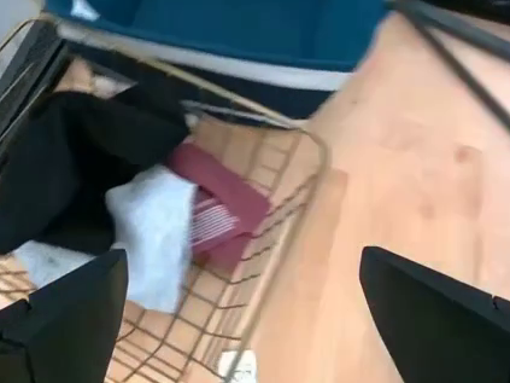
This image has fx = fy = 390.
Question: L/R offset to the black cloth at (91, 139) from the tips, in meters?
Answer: Left: 0.098 meters.

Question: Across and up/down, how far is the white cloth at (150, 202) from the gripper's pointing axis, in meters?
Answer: Left: 0.054 meters, then down: 0.055 meters.

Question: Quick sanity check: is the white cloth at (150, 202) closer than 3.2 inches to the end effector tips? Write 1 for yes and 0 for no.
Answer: 0

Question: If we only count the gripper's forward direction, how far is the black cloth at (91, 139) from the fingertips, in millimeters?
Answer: About 195 millimeters.

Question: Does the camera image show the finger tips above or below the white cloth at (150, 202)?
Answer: Below.

